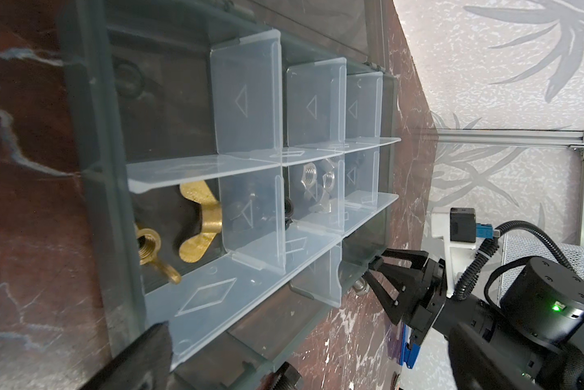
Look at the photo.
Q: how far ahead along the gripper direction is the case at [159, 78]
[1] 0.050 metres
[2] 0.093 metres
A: 2
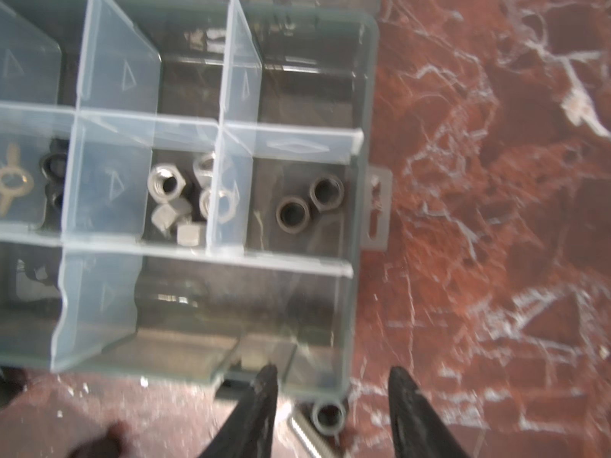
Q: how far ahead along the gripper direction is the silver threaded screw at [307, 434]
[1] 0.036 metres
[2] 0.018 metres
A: 1
